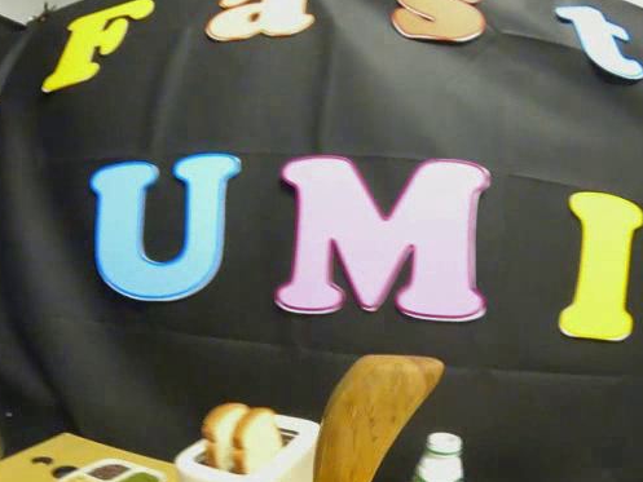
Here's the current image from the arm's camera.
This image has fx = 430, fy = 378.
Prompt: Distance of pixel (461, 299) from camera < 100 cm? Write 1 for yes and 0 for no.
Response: 1

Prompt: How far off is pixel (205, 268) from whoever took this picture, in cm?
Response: Depth: 73.7 cm.

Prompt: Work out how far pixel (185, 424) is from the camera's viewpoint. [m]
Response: Close to 0.699 m.

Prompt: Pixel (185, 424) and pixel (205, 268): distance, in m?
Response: Just about 0.350 m.

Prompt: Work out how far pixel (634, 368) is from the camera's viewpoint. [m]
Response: Close to 0.594 m.

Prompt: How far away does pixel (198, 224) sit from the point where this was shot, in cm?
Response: The camera is 75.2 cm from pixel (198, 224).

